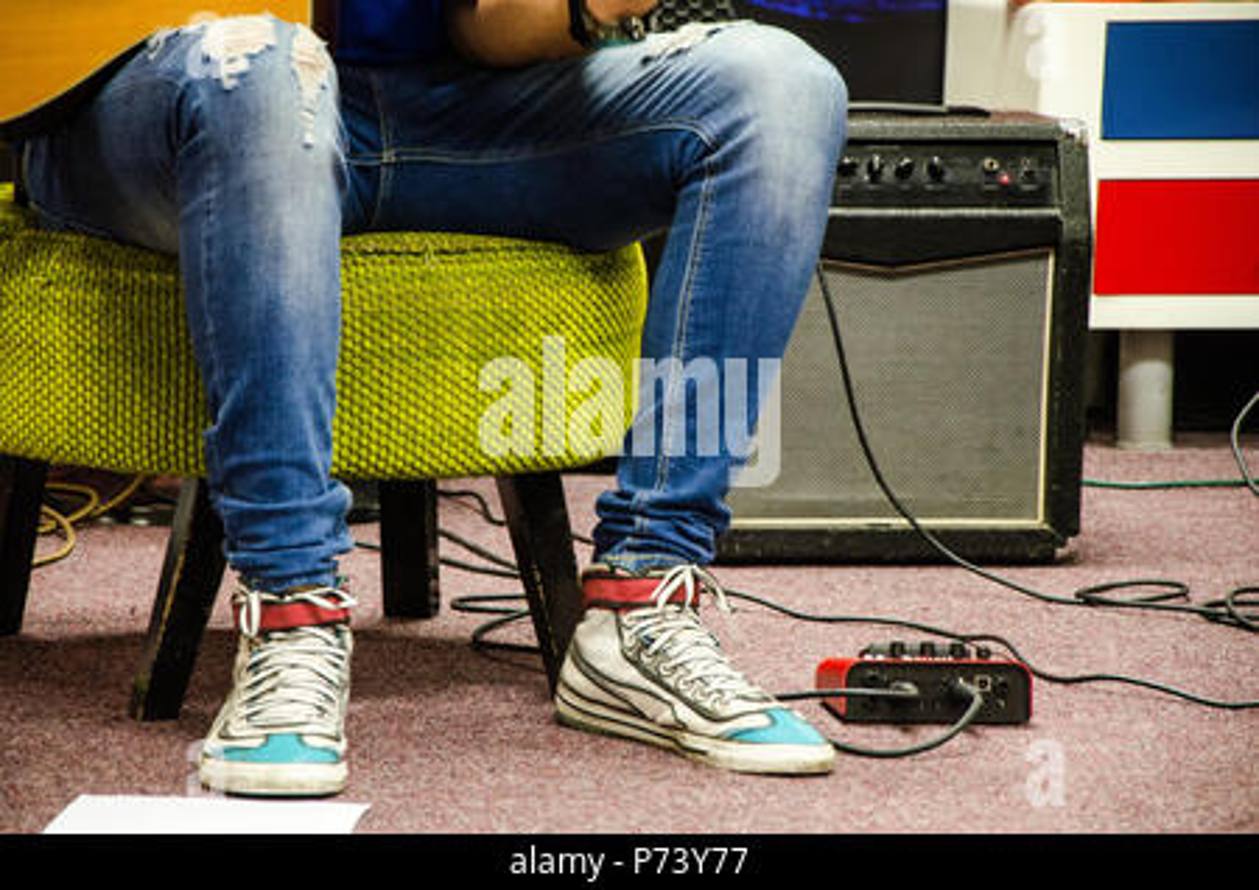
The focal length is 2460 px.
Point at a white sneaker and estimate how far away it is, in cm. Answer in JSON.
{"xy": [675, 681], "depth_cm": 219.6}
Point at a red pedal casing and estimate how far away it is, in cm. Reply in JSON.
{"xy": [930, 687], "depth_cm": 229.1}
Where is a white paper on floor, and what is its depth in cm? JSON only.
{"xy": [202, 815], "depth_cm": 201.5}
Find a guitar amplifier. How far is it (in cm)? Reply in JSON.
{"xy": [933, 351], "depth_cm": 309.5}
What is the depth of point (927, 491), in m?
3.114
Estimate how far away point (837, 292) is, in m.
3.074
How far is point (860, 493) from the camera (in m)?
3.110
